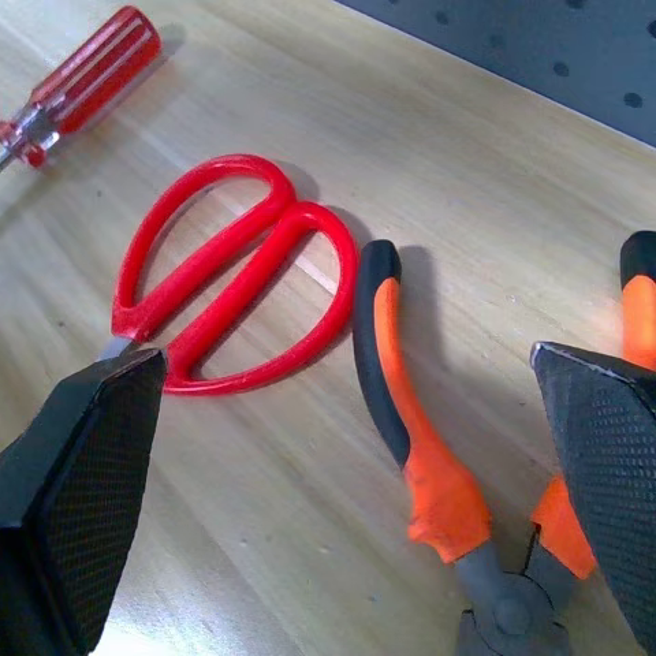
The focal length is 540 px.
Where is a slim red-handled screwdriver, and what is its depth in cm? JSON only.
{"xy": [107, 62], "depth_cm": 24.1}
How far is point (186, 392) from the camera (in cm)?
17.4
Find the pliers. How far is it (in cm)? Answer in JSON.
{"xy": [511, 621], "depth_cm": 12.1}
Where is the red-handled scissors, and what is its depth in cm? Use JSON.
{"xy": [289, 219], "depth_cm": 18.5}
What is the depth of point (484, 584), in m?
0.13
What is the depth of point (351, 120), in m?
0.20
